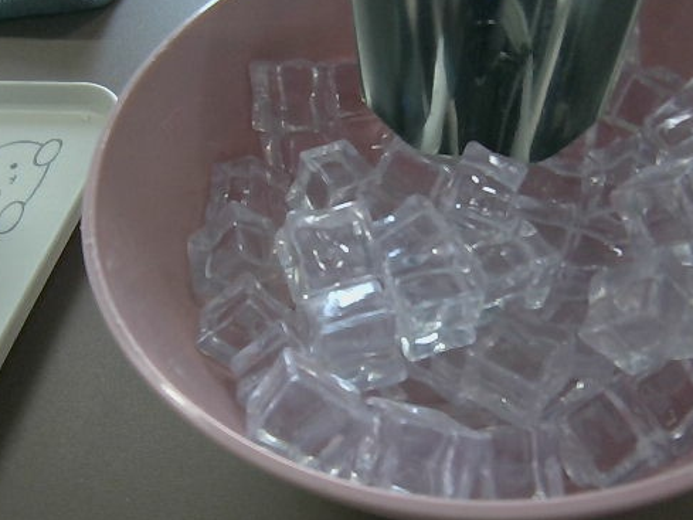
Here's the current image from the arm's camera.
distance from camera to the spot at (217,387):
7.1 in
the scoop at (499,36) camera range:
6.2 in
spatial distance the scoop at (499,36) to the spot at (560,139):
1.5 in
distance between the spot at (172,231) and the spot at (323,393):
3.1 in
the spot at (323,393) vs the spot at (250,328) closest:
the spot at (323,393)
